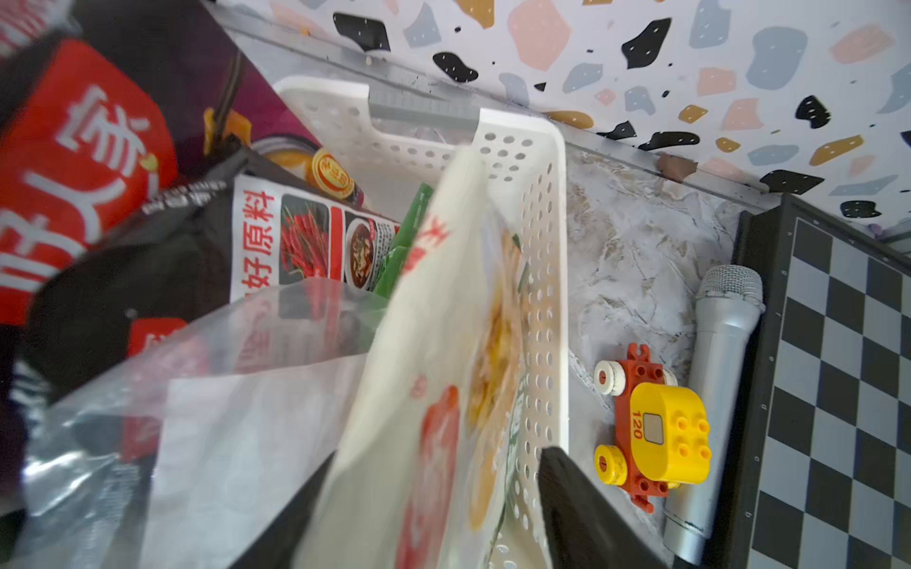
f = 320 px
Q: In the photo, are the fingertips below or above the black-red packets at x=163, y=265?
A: below
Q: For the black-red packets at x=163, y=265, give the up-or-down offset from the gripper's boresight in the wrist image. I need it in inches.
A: up by 1.7 inches
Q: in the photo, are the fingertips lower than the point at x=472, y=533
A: no
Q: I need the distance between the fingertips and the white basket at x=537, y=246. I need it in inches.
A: 7.4 inches
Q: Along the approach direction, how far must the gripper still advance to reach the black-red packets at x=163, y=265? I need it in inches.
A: 1.5 inches
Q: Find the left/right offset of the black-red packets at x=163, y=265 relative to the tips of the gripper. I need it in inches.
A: left by 3.9 inches
